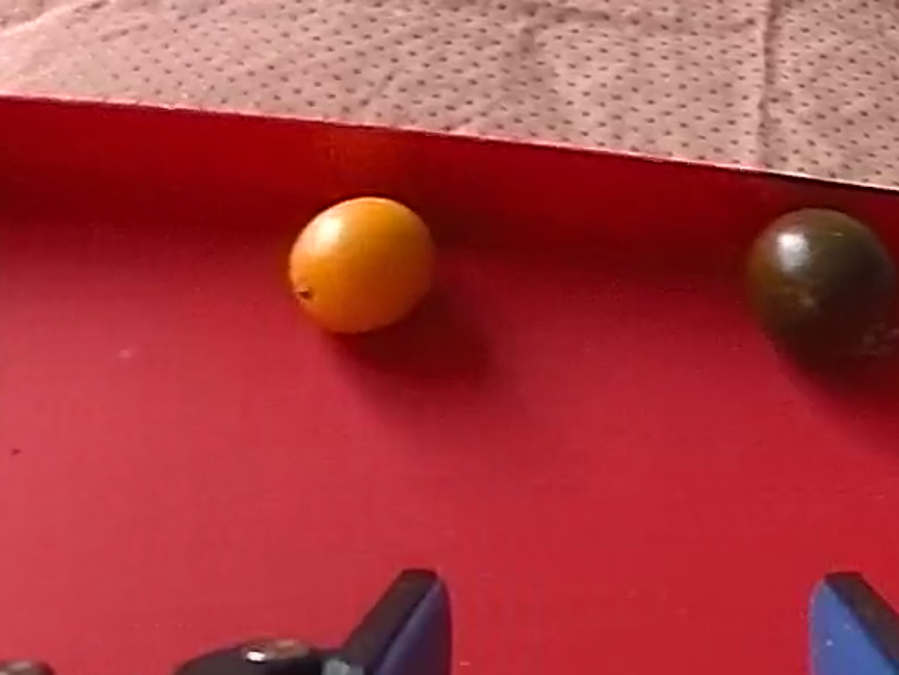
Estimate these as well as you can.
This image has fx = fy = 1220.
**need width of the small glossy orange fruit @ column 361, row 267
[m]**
0.034

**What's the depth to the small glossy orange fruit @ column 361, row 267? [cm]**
26.8

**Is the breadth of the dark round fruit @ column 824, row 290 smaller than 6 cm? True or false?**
true

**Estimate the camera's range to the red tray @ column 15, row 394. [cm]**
25.0

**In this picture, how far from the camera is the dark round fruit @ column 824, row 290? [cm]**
28.7

